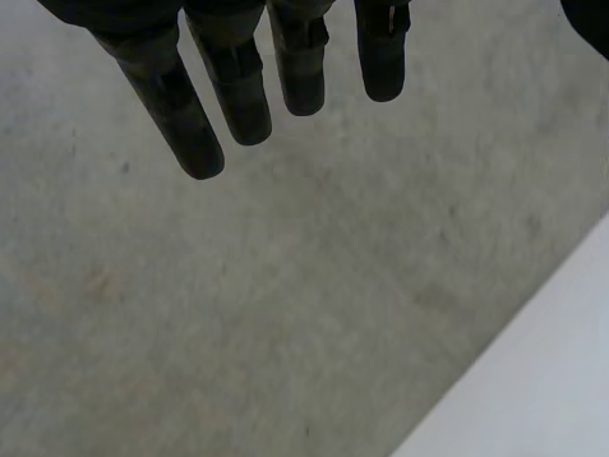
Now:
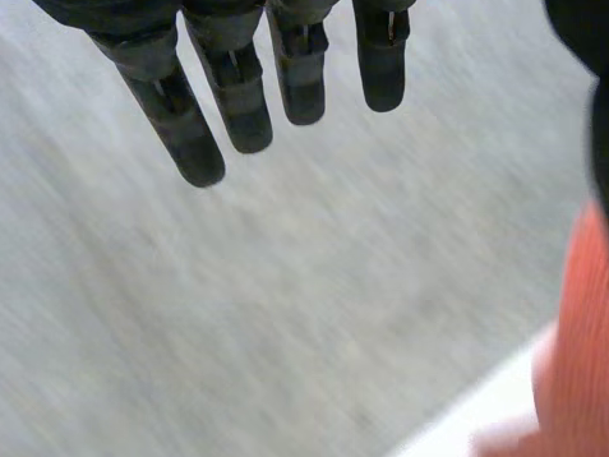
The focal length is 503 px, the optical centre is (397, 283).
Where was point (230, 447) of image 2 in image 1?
[421, 270]
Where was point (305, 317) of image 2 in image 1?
[455, 138]
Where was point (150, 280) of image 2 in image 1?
[308, 138]
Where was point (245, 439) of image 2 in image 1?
[432, 261]
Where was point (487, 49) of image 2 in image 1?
out of view
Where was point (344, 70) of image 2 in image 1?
out of view
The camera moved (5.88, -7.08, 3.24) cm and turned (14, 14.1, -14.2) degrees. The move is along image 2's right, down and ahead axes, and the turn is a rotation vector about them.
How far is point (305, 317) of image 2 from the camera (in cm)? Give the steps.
In image 1: (455, 138)
Lens distortion: small
Corrected for the turn = (455, 138) rotated by (-14, -14.1, 14.2) degrees = (349, 267)
Parallax in y = 267 - 317 = -50 px
Pixels from centre = 267 - 283 = -16 px
Depth = (focal length * move down - pixels from centre * move ahead) / parallax = (503 * (-7.08) - (-16) * 3.24) / (-50) = (-3561.24 - (-51.84)) / (-50) = -3509.4 / (-50) = 70.2 cm
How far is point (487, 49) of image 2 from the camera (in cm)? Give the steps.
In image 1: out of view, so can't triangulate
Estimated depth ≈ 99.6 cm
